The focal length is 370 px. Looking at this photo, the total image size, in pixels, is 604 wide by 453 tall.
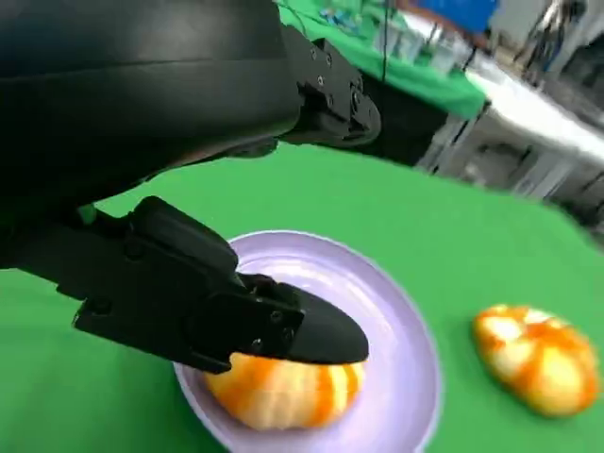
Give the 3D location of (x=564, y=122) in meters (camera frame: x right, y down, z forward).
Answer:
(0.857, -0.353, 1.222)

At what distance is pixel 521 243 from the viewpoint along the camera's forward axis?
0.54 m

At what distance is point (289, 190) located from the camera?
0.44 metres

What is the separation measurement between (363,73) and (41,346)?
0.79 m

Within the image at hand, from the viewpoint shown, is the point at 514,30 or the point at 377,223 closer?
the point at 377,223

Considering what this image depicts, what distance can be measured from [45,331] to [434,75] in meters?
0.87

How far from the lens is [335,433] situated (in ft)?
0.76

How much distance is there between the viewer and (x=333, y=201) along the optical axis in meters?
0.46

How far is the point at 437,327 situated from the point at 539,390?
90 millimetres

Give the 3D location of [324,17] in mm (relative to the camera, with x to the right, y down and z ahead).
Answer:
(39, -481, 841)

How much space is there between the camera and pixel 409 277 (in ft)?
1.27

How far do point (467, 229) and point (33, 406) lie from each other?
1.628 feet

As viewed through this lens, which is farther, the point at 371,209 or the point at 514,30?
the point at 514,30

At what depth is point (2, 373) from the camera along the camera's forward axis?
201 millimetres

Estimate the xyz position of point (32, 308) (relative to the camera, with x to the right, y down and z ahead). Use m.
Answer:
(-0.174, 0.051, 0.233)

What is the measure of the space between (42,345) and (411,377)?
9.63 inches

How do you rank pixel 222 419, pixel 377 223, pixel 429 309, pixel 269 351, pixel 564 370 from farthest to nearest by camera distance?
pixel 377 223
pixel 429 309
pixel 564 370
pixel 222 419
pixel 269 351

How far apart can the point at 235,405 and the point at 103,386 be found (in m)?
0.08

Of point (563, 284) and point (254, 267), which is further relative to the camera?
point (563, 284)

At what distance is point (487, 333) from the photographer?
32.1 cm

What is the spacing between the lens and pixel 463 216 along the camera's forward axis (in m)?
0.54

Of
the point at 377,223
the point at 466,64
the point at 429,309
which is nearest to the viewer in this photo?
the point at 429,309

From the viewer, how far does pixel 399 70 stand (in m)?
0.82
